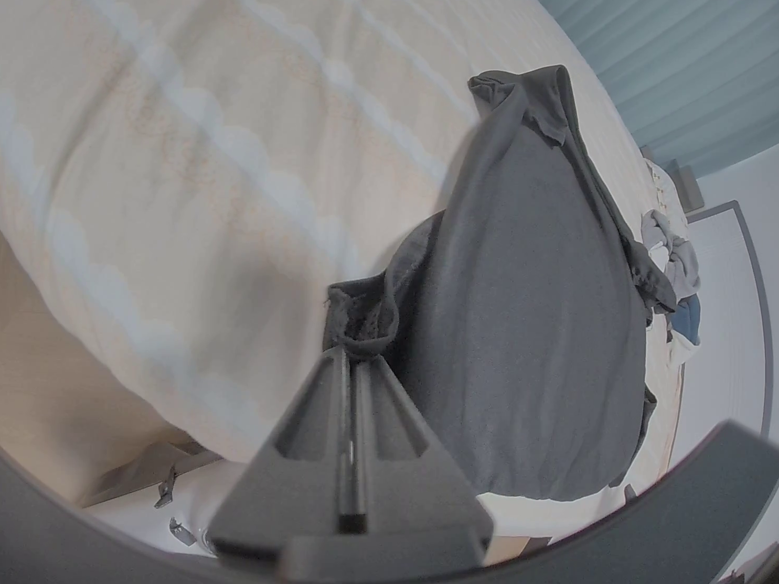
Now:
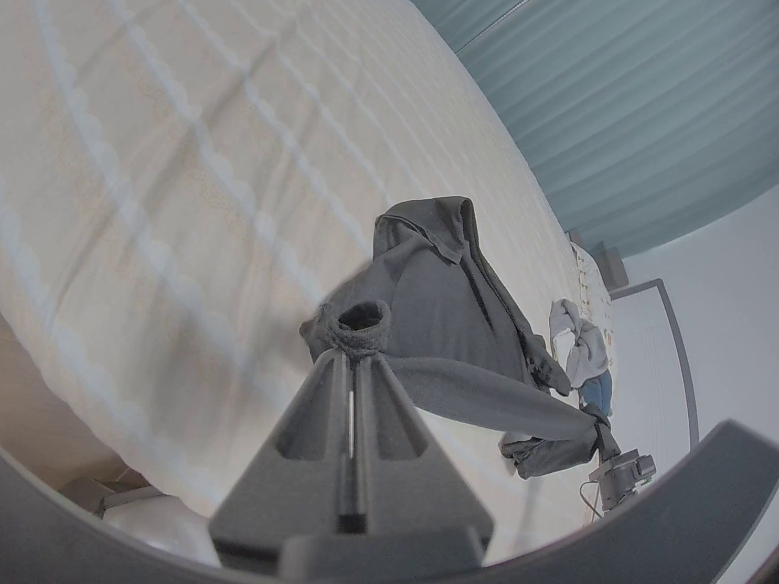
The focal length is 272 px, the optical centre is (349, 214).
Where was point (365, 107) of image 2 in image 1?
out of view
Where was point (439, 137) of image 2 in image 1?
[505, 21]
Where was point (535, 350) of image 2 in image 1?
[640, 258]
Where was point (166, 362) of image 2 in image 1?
[211, 250]
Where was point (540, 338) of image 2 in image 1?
[642, 246]
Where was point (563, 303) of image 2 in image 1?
[653, 215]
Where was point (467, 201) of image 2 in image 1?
[562, 70]
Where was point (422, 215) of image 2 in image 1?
[514, 84]
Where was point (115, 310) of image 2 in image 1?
[131, 180]
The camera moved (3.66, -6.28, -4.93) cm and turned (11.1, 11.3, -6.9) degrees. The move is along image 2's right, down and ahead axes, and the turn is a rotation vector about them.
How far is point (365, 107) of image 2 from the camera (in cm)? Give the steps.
Same point in image 1: out of view, so can't triangulate
Depth ≈ 36.0 cm
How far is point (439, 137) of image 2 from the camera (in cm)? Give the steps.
Same point in image 1: (505, 21)
Lens distortion: too large to triangulate
Depth ≈ 49.0 cm
